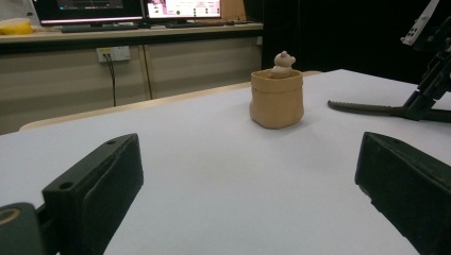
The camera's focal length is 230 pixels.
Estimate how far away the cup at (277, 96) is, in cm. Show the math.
Real size: about 7.5 cm
Edge pixels: (277, 78), (277, 128)
Size in the image = 128 - 78 = 50 px
Distance = focal length * real size / size in the image = 230 * 7.5 / 50 = 34.5 cm
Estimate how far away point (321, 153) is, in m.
0.292
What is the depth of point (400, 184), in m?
0.072
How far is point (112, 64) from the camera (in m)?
1.348
